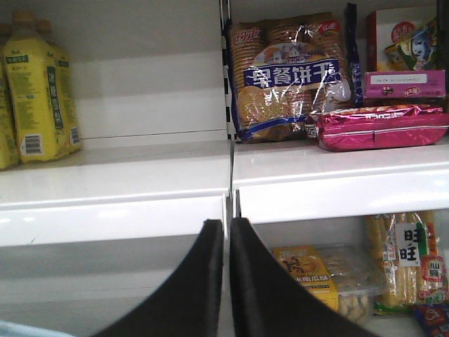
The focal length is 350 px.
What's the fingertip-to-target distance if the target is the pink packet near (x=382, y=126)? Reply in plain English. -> The distance from the fingertips to the pink packet near (x=382, y=126) is 11.3 inches.
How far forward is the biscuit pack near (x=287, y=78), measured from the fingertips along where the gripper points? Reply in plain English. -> Along where the gripper points, the separation between its tips and the biscuit pack near (x=287, y=78) is 16.4 inches.
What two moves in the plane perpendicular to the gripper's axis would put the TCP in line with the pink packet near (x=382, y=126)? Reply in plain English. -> To center the pink packet near (x=382, y=126) on the tool axis, the gripper moves 6.3 inches to the right and 1.0 inches down.
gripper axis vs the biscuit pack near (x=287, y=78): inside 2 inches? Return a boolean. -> false
